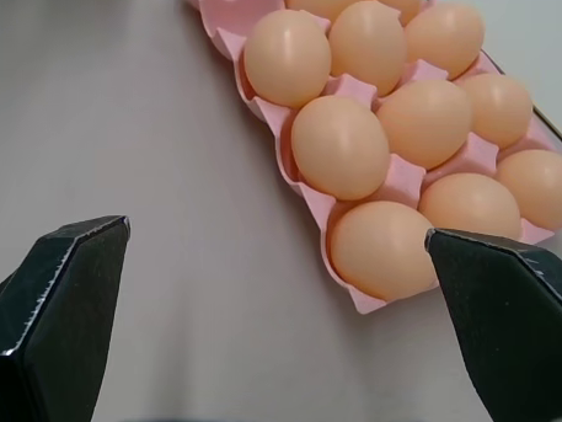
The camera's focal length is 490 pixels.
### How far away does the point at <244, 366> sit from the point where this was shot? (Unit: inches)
about 7.4in

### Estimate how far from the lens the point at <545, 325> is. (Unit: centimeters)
about 7.0cm

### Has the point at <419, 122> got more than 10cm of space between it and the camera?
yes

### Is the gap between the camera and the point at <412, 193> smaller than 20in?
yes

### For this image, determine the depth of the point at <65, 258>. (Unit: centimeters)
about 6.7cm

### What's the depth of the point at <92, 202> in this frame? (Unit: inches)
about 8.1in

